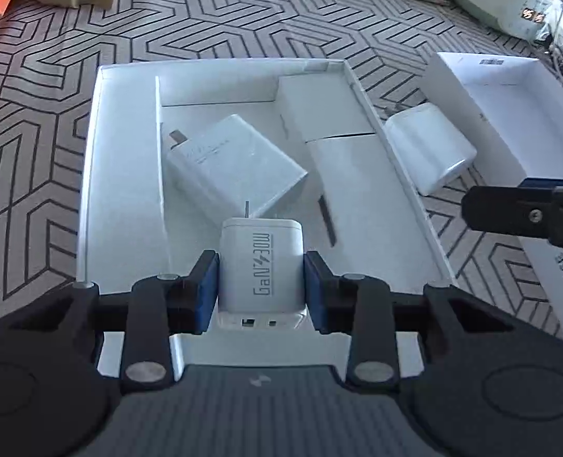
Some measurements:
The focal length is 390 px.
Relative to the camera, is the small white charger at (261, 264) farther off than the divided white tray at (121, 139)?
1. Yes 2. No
2. No
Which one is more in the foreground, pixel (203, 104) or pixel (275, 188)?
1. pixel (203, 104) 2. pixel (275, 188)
2. pixel (275, 188)
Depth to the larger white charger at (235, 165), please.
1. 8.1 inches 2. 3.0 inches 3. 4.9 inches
1. 8.1 inches
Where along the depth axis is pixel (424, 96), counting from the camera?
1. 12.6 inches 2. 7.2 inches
1. 12.6 inches
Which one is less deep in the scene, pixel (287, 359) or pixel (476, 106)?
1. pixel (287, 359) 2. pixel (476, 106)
1. pixel (287, 359)
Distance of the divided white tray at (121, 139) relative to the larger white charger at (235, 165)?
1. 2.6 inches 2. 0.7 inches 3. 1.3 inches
1. 2.6 inches
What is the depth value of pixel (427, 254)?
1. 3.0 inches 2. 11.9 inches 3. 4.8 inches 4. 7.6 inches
4. 7.6 inches
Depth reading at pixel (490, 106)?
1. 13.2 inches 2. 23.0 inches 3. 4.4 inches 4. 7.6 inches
1. 13.2 inches
